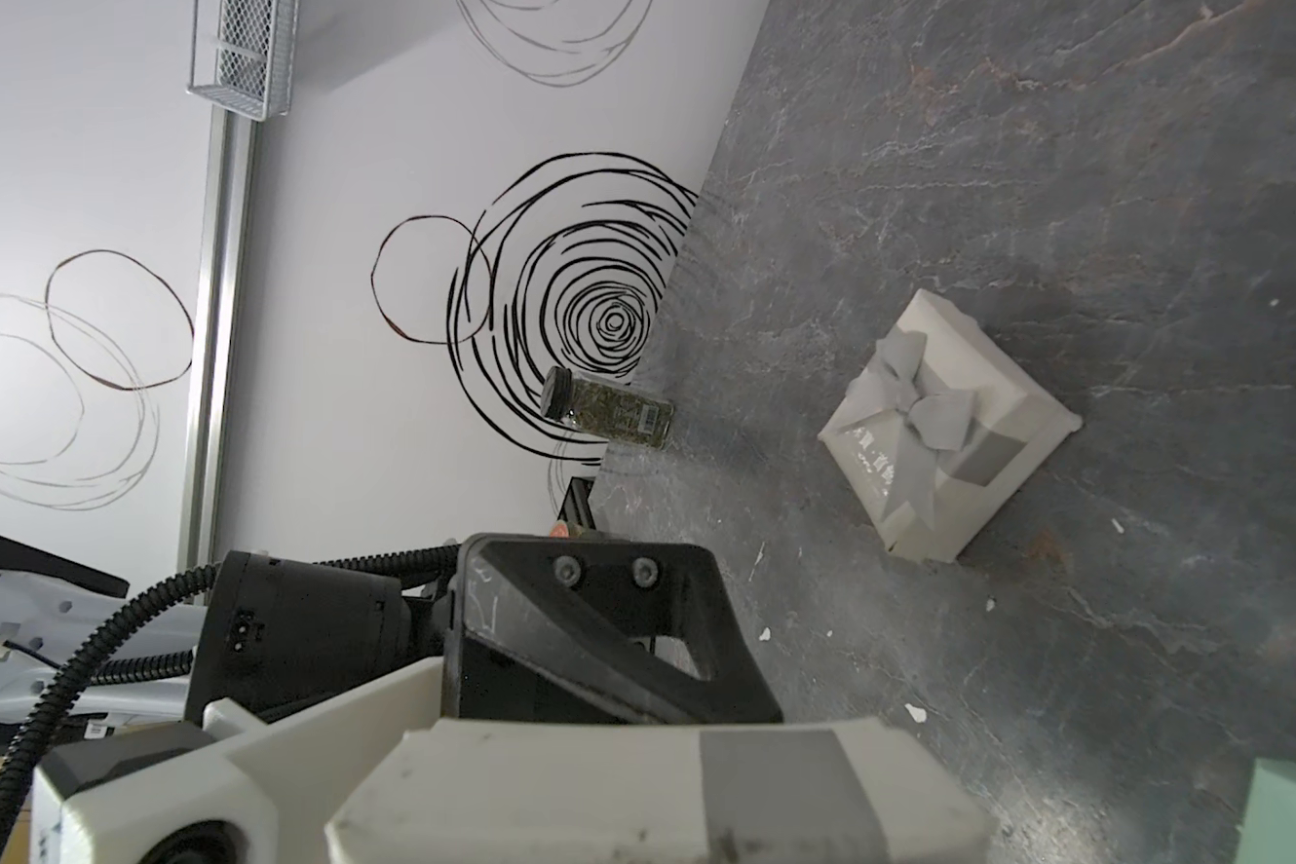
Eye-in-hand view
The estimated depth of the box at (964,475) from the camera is 23.7 centimetres.
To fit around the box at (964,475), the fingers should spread 7.2 centimetres.
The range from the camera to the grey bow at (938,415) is 23.7 centimetres.
